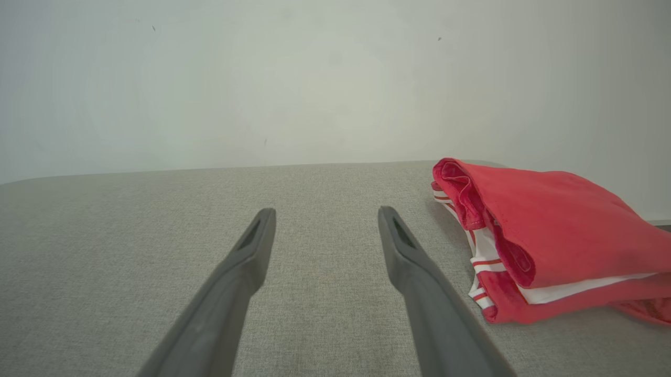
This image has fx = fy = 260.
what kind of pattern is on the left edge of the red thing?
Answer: red and white stripes
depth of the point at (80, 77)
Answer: 0.530 m
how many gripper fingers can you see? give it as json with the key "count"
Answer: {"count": 2}
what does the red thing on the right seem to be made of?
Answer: it seems to be made of soft fabric.
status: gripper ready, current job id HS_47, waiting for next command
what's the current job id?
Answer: the current job id is HS_47.
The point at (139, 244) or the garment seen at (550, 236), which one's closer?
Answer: the garment seen at (550, 236)
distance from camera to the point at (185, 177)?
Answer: 0.425 m
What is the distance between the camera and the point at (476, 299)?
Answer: 0.209 m
